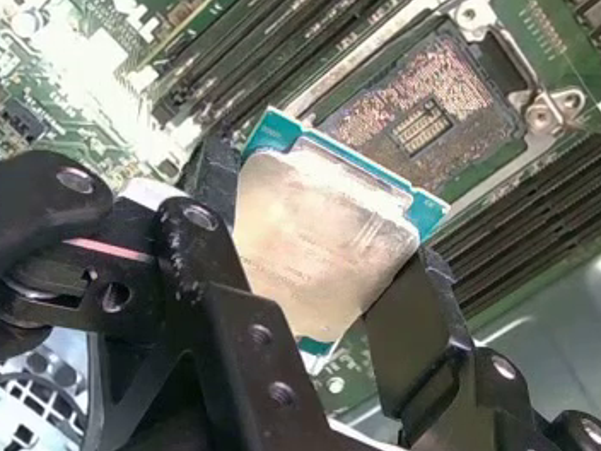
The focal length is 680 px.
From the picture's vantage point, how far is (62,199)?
9.7 cm

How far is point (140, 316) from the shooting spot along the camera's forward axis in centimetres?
10.6

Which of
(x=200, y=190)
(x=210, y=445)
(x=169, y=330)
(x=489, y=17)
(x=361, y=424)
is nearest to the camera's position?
(x=210, y=445)

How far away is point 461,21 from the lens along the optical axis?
0.765ft

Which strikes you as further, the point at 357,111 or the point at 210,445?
the point at 357,111

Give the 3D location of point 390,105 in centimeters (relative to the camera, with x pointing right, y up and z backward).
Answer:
(3.2, 4.3, -24.8)

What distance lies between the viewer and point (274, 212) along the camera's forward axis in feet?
0.46

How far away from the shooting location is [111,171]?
260mm

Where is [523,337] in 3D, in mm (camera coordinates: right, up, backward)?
(90, -46, -276)

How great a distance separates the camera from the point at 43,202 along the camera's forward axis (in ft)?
0.31

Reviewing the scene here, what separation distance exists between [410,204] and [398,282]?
1.8 cm

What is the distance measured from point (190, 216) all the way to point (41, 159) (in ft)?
0.08

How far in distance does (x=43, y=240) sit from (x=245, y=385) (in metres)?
0.04

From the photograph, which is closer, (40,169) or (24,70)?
(40,169)

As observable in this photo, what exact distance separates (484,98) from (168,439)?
0.20m

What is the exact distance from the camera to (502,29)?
234mm

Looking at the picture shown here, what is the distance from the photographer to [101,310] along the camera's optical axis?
0.336 feet

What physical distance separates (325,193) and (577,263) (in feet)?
0.59

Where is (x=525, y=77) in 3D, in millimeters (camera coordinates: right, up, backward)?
(79, 52, -245)

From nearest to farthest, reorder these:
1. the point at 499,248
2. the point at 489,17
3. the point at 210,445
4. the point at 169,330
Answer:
the point at 210,445 < the point at 169,330 < the point at 489,17 < the point at 499,248

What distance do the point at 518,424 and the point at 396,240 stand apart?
0.180ft

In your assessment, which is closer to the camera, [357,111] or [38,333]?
[38,333]

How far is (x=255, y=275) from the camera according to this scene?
0.15 metres
